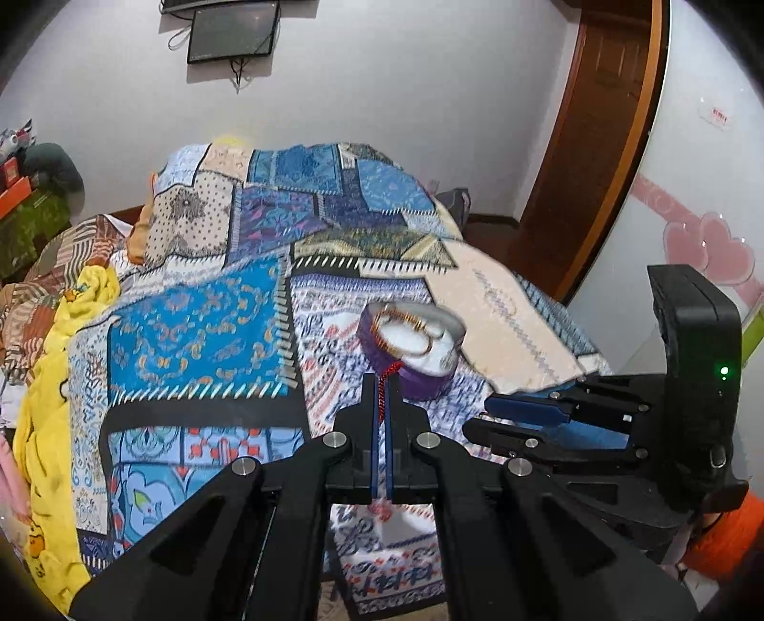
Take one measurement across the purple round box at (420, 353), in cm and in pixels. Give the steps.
Physical size ≈ 8.8 cm
Edge pixels: (359, 339), (458, 362)
Size in pixels = √((458 − 359)² + (362 − 339)²) = 102 px
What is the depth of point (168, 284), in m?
0.40
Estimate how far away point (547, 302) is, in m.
0.41
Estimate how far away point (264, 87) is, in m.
1.02
